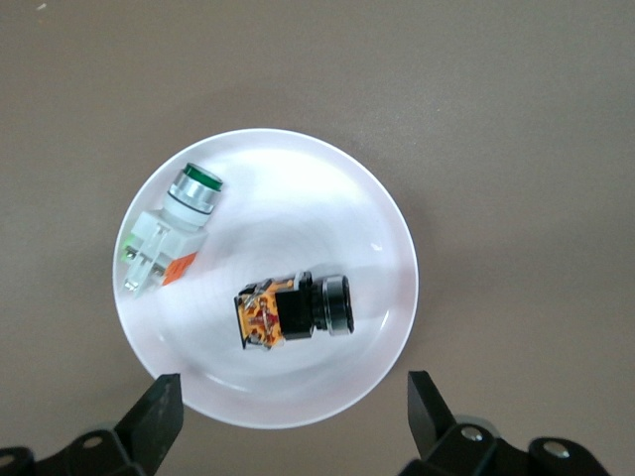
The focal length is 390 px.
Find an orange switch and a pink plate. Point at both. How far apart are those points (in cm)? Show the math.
Orange switch: at (294, 311), depth ≈ 22.0 cm
Pink plate: at (327, 198), depth ≈ 23.5 cm
Difference in the image plane ≈ 6.9 cm
Depth difference = 23.5 − 22.0 = 1.5 cm
Total distance = √(difference in the image plane² + depth difference²) = √(6.9² + 1.5²) = 7.1 cm
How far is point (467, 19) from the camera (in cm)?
22.2
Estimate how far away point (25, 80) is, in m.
0.24
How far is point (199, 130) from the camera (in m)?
0.24
